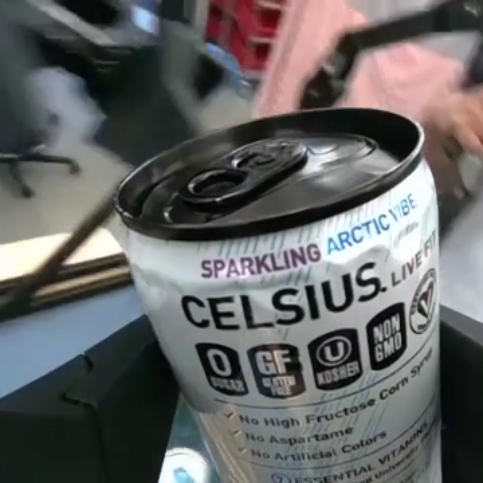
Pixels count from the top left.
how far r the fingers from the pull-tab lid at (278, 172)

4.4 centimetres.

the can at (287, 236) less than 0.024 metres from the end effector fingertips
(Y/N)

N.

